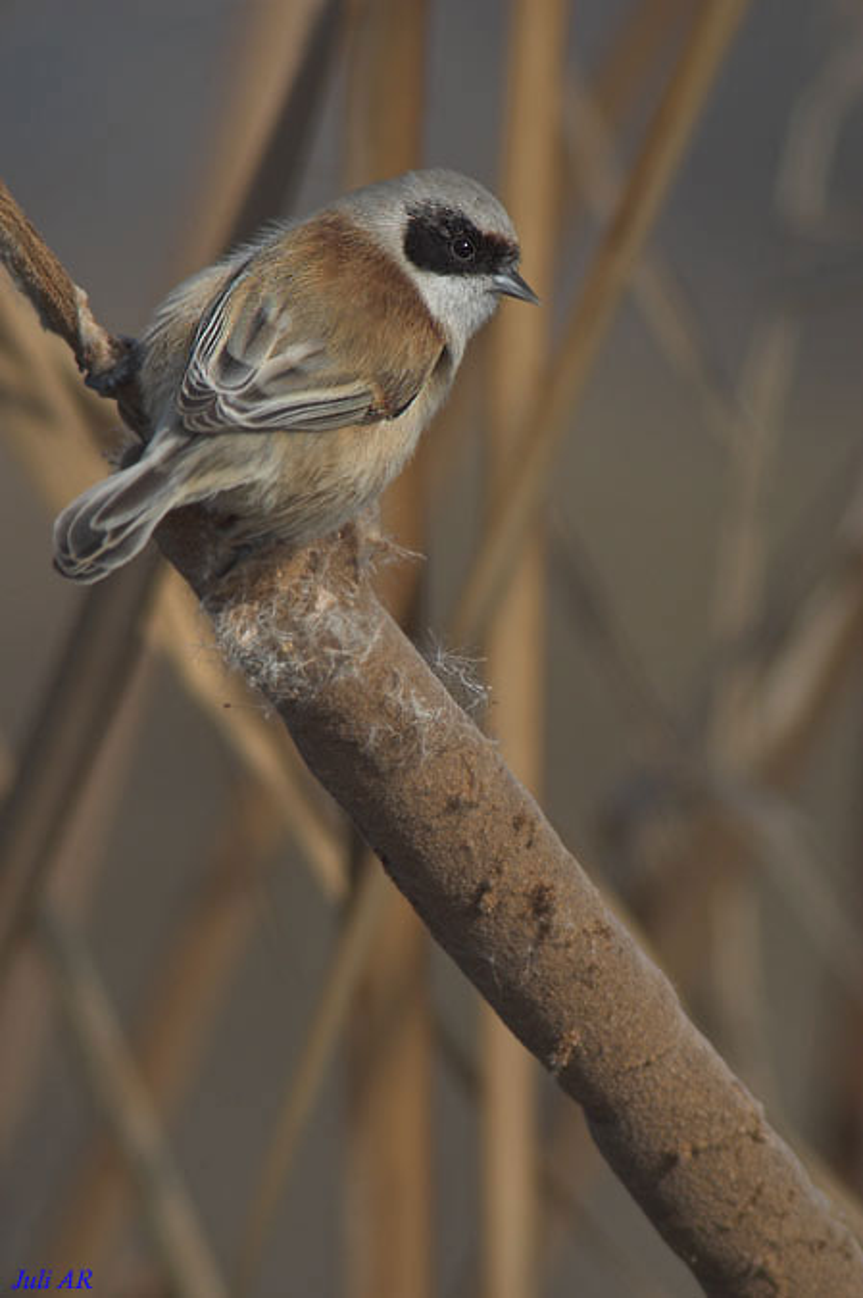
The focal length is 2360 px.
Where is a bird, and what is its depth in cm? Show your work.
Location: (304, 368)
Endpoints: (66, 575), (496, 199)
Apparent size = √((496 − 66)² + (575 − 199)²) = 571 px
True size ≈ 9.5 cm
Distance from the camera = focal length × true size ÷ apparent size = 2360 × 9.5 ÷ 571 = 39.3 cm
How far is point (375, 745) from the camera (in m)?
0.332
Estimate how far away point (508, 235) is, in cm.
44.6
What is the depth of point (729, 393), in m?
0.578
